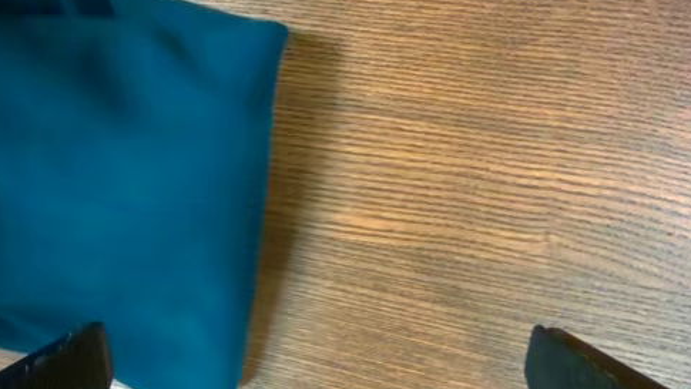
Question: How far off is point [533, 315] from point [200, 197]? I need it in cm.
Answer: Approximately 14.0 cm

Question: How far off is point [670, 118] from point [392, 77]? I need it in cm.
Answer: Approximately 9.9 cm

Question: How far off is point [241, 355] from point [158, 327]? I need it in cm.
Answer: Approximately 3.9 cm

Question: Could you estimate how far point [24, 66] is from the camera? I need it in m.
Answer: Approximately 0.186 m

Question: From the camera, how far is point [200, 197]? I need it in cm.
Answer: Approximately 18.3 cm

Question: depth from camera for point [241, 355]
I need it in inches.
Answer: Approximately 8.0 in

